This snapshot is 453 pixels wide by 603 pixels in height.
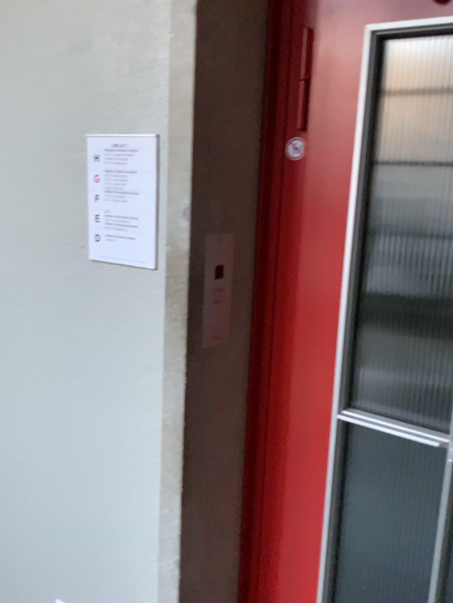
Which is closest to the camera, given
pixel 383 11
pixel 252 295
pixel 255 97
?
pixel 383 11

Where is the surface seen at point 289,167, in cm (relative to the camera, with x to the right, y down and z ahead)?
(15, -32, 138)

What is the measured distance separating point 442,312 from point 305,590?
2.49 meters

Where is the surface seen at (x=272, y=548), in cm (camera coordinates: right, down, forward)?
(12, 67, 162)

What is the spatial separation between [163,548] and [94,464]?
0.99 ft

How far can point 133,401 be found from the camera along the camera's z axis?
4.78ft

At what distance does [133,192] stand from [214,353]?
42 cm

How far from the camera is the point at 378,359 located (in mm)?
3829

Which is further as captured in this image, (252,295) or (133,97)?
(252,295)

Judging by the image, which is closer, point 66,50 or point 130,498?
point 66,50

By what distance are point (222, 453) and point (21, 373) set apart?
65cm

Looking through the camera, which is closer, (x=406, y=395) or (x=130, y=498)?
(x=130, y=498)

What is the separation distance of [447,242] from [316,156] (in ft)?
8.16

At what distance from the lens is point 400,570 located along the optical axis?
4.09 m

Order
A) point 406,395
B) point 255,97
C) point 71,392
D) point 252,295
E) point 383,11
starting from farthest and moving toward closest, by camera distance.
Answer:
point 406,395 > point 71,392 > point 252,295 > point 255,97 > point 383,11

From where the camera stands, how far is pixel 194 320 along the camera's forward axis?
1.31 metres

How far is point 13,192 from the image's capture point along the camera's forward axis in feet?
5.20

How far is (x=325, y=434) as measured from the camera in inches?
58.0

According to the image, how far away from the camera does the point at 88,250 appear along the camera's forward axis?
1.46 m

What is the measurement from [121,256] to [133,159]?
231 mm

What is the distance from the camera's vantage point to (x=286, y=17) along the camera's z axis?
131 cm

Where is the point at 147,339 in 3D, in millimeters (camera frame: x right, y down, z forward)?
(-190, 92, 1406)

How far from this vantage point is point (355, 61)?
1.27 metres
